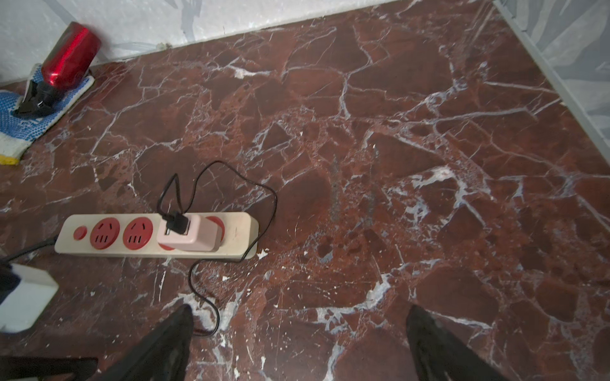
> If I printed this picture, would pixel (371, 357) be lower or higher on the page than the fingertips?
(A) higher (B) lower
B
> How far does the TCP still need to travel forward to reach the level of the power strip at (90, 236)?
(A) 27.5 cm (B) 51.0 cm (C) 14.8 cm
C
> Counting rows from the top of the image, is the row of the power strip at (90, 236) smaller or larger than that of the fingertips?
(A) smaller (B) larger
A
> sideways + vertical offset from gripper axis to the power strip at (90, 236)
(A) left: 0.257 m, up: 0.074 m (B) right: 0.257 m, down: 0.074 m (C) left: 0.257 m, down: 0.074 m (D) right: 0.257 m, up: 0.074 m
C
